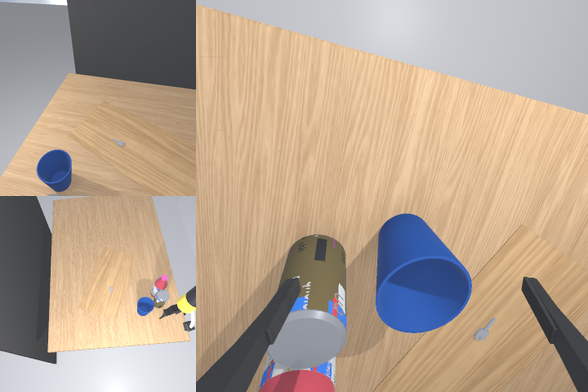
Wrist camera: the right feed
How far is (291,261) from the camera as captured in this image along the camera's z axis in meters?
0.299

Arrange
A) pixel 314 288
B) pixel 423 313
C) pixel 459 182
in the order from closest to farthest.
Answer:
1. pixel 314 288
2. pixel 423 313
3. pixel 459 182

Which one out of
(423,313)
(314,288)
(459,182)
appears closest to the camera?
(314,288)

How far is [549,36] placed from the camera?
92.8cm

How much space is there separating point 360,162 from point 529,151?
0.664 ft

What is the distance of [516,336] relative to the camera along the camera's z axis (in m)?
0.471

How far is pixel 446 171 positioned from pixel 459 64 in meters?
0.737

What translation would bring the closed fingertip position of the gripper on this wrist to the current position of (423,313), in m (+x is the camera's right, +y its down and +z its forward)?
(0.026, 0.089, 0.185)

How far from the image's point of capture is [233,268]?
1.112ft

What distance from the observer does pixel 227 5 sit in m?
0.785

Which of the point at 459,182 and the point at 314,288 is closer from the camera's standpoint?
the point at 314,288

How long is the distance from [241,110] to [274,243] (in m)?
0.147

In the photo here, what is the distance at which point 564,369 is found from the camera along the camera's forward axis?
0.540 metres

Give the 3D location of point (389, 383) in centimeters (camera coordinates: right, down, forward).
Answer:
(-0.3, 30.5, 46.7)

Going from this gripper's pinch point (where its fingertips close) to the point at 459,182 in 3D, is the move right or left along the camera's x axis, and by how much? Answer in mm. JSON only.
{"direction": "right", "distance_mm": 75}

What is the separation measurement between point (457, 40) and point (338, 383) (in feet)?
3.111

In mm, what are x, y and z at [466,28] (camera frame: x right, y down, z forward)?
(236, -525, 885)

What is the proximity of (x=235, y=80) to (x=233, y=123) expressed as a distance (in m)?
0.039

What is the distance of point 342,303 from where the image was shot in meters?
0.260

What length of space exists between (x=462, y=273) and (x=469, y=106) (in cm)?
17.4

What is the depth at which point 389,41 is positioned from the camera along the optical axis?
34.29 inches

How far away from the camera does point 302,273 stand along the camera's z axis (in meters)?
0.271

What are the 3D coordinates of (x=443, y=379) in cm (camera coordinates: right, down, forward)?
(8.8, 31.7, 48.7)

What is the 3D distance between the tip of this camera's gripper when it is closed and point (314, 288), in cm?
16.8
